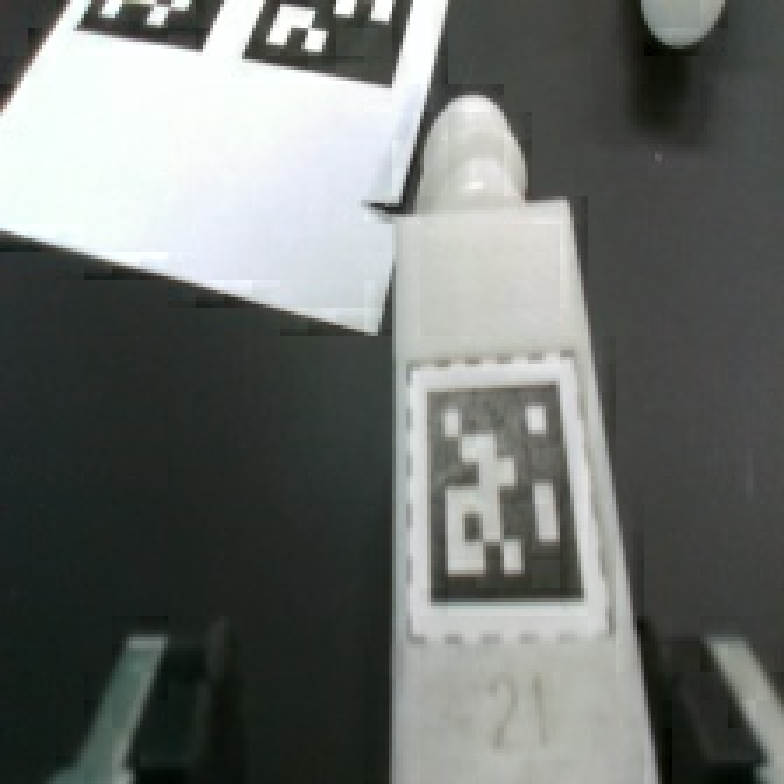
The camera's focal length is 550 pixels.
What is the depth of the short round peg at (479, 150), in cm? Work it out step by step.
Physical size ≈ 2.0 cm
Edge pixels: (420, 156), (518, 147)
Size in pixels = √((518 − 420)² + (156 − 147)²) = 98 px
Depth = focal length × physical size / size in pixels = 550 × 2.0 / 98 = 11.2 cm
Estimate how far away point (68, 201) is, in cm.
15.6
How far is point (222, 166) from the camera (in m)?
0.155
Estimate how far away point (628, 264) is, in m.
0.129
